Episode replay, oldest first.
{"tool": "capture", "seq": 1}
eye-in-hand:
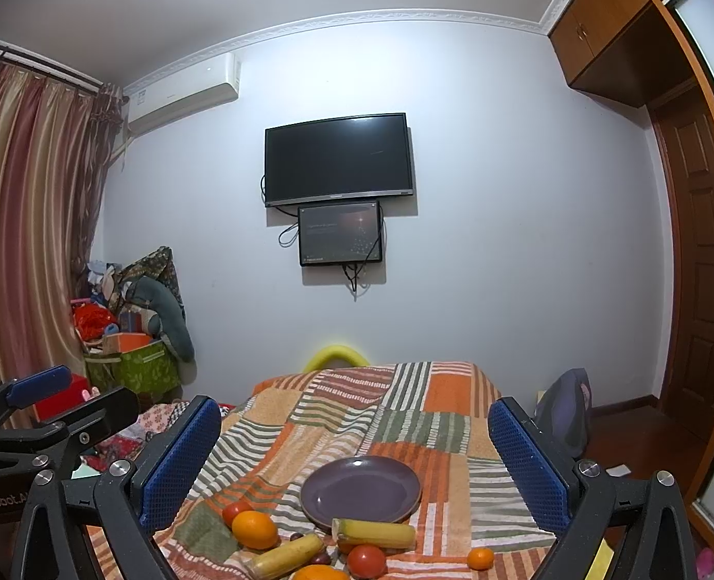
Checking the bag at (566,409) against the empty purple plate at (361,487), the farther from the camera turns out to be the bag.
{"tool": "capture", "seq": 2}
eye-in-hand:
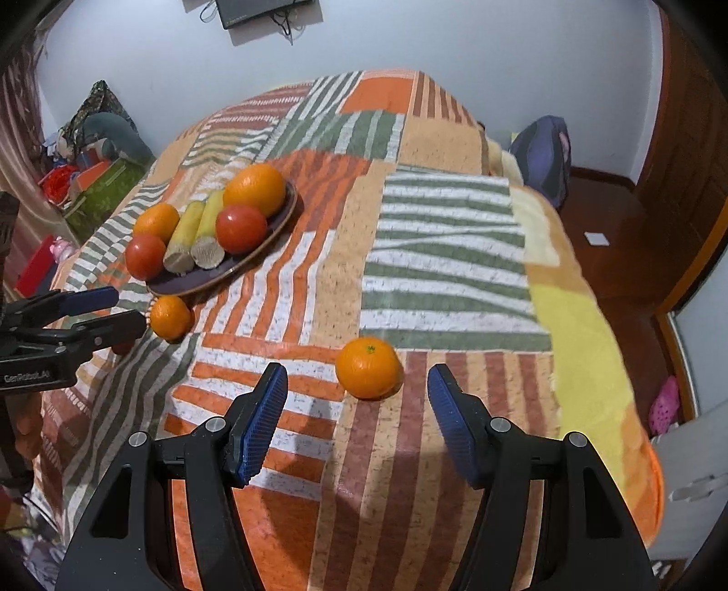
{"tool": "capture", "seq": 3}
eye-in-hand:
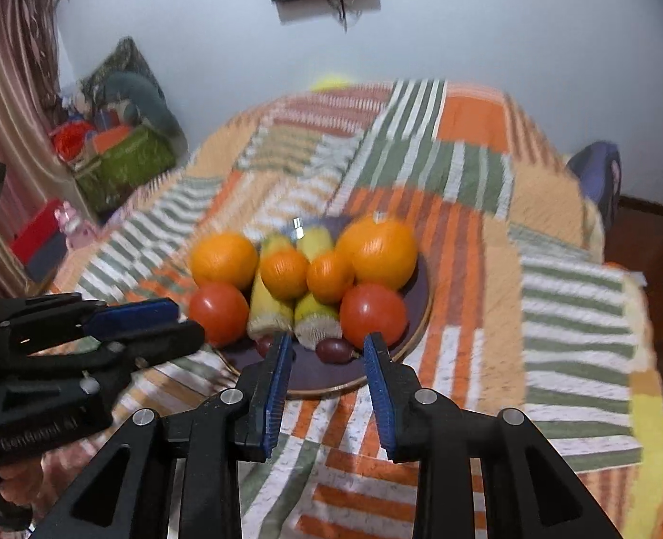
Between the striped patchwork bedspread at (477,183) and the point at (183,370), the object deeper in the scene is the striped patchwork bedspread at (477,183).
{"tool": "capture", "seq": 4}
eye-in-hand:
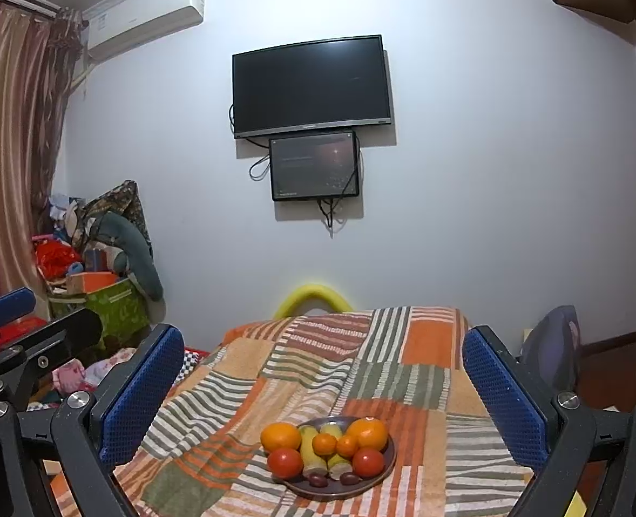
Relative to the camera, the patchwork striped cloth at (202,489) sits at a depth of 0.39 meters.
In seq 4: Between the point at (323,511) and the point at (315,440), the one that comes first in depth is the point at (323,511).
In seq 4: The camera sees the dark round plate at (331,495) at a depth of 0.37 meters.
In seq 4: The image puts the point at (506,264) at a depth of 1.41 meters.
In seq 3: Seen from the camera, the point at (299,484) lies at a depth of 0.15 meters.
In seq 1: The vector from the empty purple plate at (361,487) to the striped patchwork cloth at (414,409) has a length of 0.28 meters.
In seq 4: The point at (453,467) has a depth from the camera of 0.40 meters.
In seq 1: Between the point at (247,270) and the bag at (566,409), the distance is 1.75 meters.
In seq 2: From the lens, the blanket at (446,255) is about 0.20 meters away.
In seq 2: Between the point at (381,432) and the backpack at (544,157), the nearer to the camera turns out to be the point at (381,432).
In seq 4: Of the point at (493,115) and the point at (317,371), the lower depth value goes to the point at (317,371).
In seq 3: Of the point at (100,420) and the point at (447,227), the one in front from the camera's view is the point at (100,420).
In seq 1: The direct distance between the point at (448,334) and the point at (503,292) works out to 0.35 meters.
